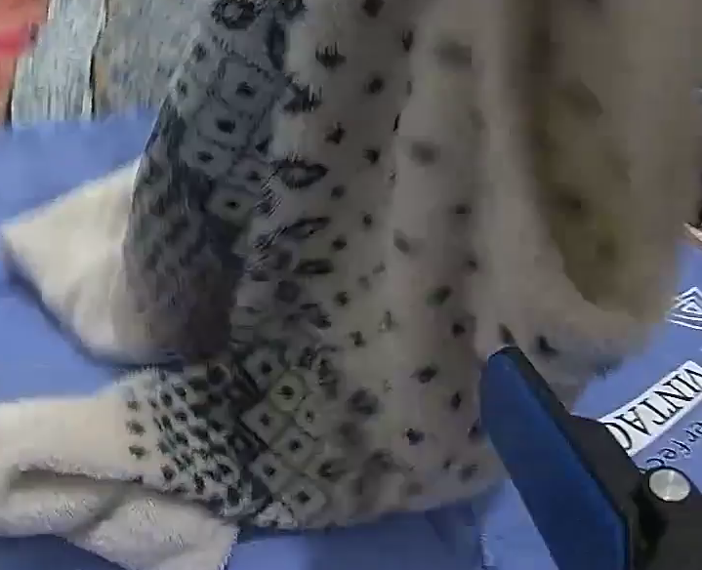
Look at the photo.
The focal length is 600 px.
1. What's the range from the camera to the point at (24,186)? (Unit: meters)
0.480 m
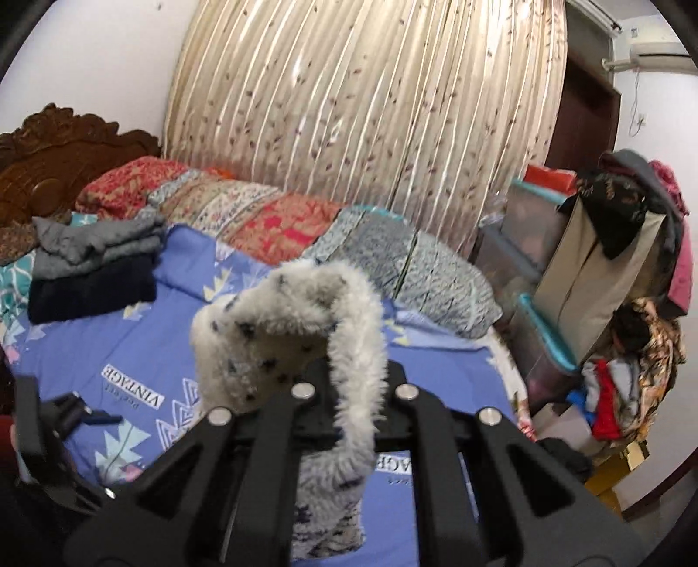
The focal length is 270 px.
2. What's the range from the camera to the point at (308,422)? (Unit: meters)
0.073 m
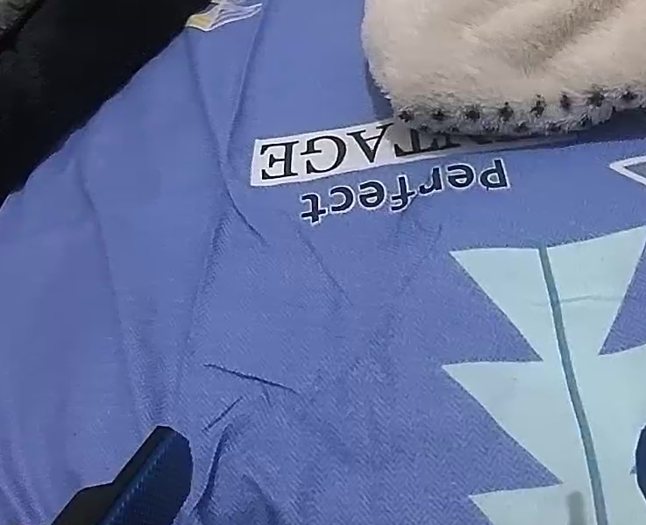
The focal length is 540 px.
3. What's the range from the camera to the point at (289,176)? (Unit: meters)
0.280 m
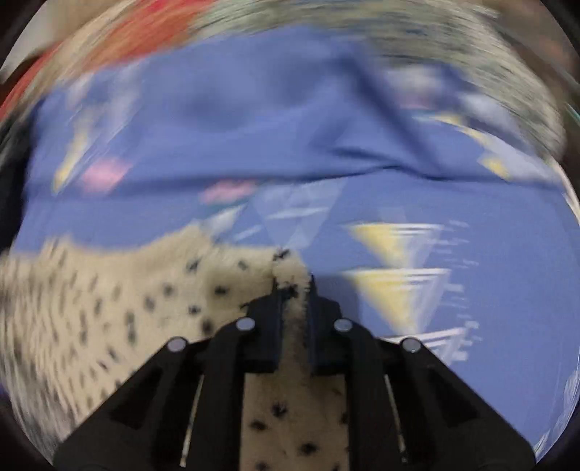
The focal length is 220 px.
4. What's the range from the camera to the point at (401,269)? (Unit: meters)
0.130 m
